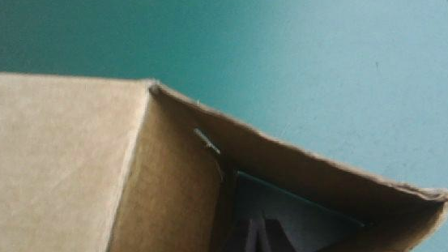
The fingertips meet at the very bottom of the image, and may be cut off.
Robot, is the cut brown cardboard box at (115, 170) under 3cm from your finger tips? no
